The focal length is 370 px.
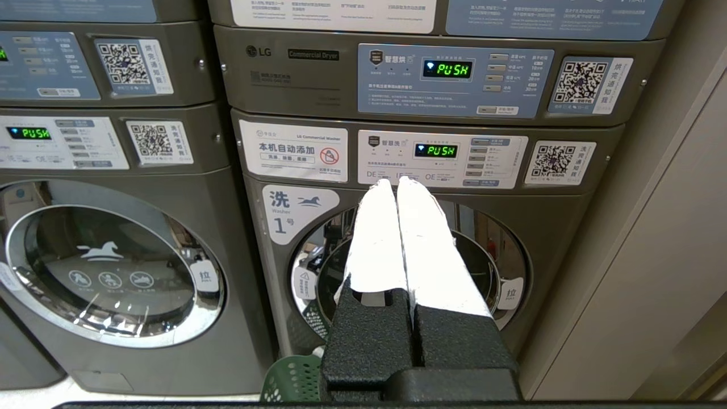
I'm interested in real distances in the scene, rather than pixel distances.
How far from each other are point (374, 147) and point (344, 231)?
199 millimetres

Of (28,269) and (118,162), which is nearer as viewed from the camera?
(118,162)

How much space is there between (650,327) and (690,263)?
0.213 metres

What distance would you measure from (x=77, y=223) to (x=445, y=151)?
780mm

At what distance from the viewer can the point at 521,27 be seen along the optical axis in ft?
1.659

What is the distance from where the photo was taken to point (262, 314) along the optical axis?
39.64 inches

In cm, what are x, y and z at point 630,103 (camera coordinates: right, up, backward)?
(42.1, 16.0, -58.1)

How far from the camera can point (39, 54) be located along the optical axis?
0.569 meters

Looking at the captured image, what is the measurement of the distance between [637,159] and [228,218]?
80.6 centimetres

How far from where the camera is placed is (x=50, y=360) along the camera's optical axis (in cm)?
118.0

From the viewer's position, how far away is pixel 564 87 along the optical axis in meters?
0.557

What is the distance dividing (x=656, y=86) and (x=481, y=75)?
0.321m

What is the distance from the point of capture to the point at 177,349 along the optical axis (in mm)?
1038

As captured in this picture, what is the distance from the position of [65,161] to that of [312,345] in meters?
0.686

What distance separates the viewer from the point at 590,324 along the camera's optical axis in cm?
88.7

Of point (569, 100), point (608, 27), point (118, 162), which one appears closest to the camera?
point (608, 27)

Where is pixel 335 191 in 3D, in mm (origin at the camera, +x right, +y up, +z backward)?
(-53, 25, -687)

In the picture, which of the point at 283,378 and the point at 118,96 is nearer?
the point at 118,96

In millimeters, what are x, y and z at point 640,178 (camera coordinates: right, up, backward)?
(505, 48, -672)

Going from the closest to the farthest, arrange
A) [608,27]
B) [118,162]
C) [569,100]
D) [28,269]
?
1. [608,27]
2. [569,100]
3. [118,162]
4. [28,269]

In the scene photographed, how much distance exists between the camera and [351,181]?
670 mm

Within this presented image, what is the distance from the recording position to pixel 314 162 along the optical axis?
0.654m

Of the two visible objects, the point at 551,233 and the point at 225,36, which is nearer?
the point at 225,36
